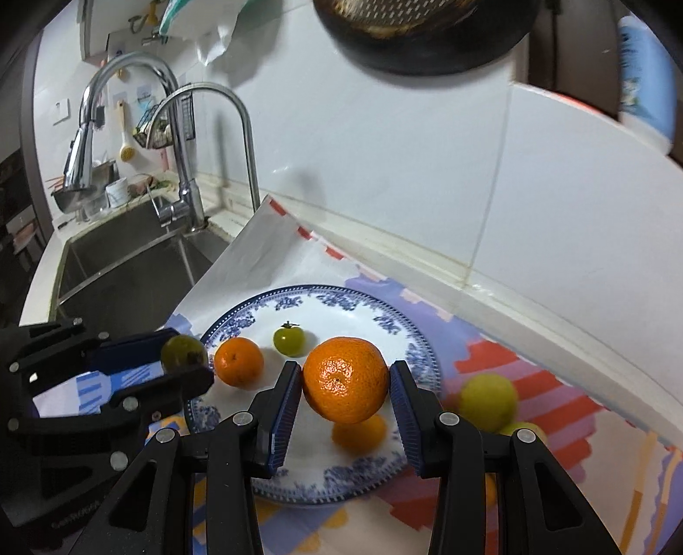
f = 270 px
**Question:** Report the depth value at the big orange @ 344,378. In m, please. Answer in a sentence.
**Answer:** The range from the camera to the big orange @ 344,378 is 0.104 m.

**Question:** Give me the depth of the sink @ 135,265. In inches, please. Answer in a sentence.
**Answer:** The sink @ 135,265 appears at a camera distance of 16.0 in.

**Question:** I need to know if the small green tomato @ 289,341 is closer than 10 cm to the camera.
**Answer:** nope

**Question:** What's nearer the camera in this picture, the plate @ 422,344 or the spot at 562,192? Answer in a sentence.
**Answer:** When the plate @ 422,344 and the spot at 562,192 are compared by distance to the camera, the closer is the spot at 562,192.

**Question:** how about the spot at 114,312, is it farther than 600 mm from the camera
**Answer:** nope

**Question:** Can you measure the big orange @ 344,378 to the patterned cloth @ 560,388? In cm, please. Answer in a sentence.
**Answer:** The distance from the big orange @ 344,378 to the patterned cloth @ 560,388 is 24.0 cm.

